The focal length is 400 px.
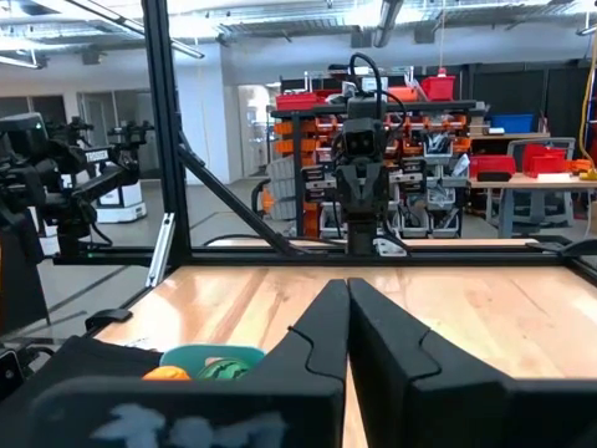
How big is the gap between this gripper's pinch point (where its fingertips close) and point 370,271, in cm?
62.7

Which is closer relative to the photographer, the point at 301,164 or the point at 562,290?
the point at 562,290

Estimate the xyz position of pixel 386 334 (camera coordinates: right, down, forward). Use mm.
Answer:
(16, 20, 71)

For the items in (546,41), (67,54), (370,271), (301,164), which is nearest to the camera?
(370,271)

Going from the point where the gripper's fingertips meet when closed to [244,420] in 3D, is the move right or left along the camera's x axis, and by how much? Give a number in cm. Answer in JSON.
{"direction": "left", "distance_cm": 1.7}

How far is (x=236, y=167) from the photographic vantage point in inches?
202.46

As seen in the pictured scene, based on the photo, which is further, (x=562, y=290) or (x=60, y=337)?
(x=60, y=337)

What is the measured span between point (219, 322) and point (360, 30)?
4883 millimetres

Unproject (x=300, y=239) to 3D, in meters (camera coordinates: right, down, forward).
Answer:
(0.005, 0.036, 0.917)

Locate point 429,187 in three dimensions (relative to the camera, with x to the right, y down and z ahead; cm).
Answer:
(72.1, -20.0, 220.1)

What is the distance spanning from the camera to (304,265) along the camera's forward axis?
2.529 ft

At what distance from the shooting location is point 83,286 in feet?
9.387

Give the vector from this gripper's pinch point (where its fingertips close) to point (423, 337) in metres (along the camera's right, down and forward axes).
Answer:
(0.010, 0.000, -0.039)

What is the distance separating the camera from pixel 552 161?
2.342 m

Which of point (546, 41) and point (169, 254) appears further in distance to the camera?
point (546, 41)

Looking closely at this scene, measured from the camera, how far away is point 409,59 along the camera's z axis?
15.206ft

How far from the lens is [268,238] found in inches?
30.20

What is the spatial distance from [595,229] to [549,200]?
893mm

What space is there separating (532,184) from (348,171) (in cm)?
198.3

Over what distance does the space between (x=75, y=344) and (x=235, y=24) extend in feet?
15.956

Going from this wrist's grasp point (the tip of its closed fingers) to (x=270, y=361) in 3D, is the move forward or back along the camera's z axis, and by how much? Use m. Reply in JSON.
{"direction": "back", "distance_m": 0.047}

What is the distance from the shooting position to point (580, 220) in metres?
3.372

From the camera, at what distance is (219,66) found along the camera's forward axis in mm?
4913

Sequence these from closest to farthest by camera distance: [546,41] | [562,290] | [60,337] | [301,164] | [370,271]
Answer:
[562,290] < [370,271] < [60,337] < [301,164] < [546,41]

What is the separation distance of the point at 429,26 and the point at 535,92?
1483 millimetres

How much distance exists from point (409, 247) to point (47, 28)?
5.472 meters

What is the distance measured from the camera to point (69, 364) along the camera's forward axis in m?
0.426
